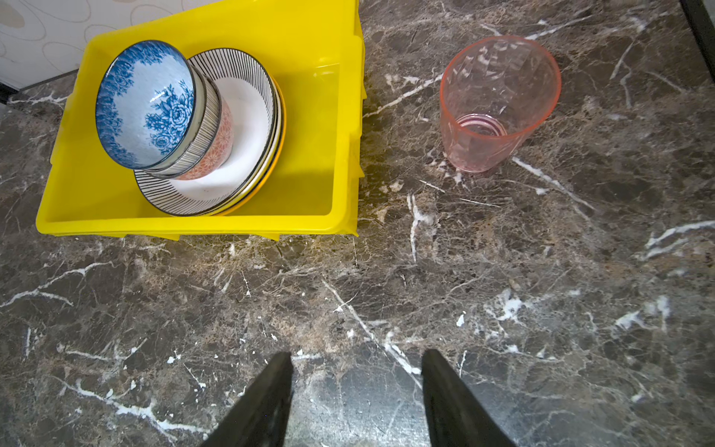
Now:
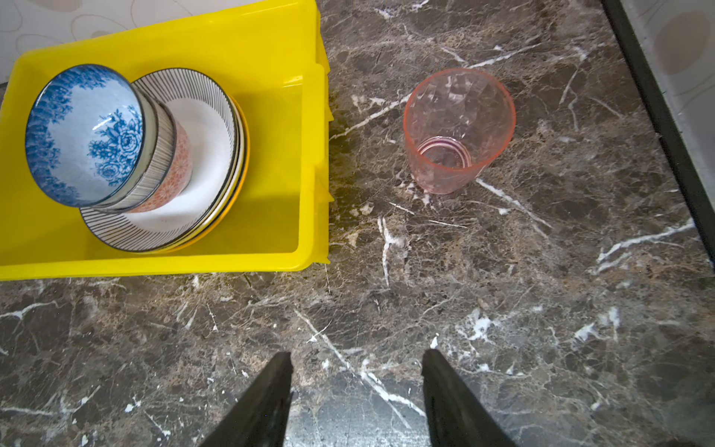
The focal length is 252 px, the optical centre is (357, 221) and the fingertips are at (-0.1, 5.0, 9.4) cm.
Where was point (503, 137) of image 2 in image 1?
[543, 110]
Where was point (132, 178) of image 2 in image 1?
[181, 147]
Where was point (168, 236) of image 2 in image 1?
[209, 204]
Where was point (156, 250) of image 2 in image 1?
[199, 215]
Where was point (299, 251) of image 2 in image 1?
[333, 214]
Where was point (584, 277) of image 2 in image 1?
[630, 262]
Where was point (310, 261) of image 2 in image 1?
[342, 225]
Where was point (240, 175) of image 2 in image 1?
[276, 149]
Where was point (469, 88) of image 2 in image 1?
[509, 63]
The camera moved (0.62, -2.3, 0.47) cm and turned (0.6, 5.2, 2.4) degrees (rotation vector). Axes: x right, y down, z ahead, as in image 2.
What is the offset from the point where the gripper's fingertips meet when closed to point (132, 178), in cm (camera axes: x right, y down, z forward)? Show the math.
In image 1: (181, 147)
Lens distortion: small
Corrected for the turn = (181, 147) rotated by (-0.6, -5.2, -2.4) degrees = (142, 153)
Shift in y = 153 − 178 = -25 px
Pixels from centre = 153 − 221 = -68 px
Depth = (focal length × move down − pixels from centre × move ahead) ÷ shift = (252 × (-2.3) − (-68) × 0.47) ÷ (-25) = (-579.6 − (-31.96)) ÷ (-25) = -547.64 ÷ (-25) = 21.9 cm
Right of the camera ≈ -19.7 cm
Down from the camera ≈ -3.5 cm
Offset = (right, down, depth) − fingertips = (-19.7, -3.5, 21.9) − (-0.1, 5.0, 9.4) = (-19.6, -8.5, 12.5) cm
Is that point where the fingertips would close? no
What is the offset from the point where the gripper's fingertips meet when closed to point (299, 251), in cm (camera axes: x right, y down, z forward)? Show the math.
In image 1: (333, 214)
Lens distortion: small, but non-square pixels can throw off triangulation
Depth ≈ 18.8 cm
Right of the camera = (x − centre x) × depth ÷ focal length = (299 − 357) × 18.8 ÷ 252 = -4.3 cm
Down from the camera = (y − centre y) × depth ÷ focal length = (251 − 221) × 18.8 ÷ 252 = 2.2 cm
Offset = (right, down, depth) − fingertips = (-4.3, 2.2, 18.8) − (-0.1, 5.0, 9.4) = (-4.2, -2.8, 9.4) cm
Is that point where the fingertips would close? no
